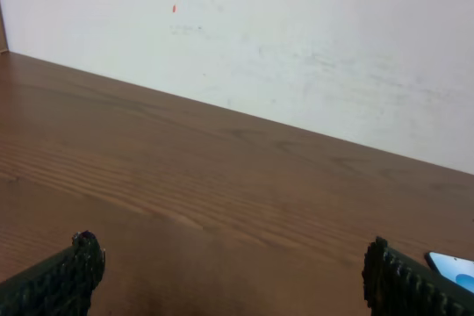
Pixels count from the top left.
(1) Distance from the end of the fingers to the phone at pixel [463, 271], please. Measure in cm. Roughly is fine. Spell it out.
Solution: Thirty-nine centimetres.
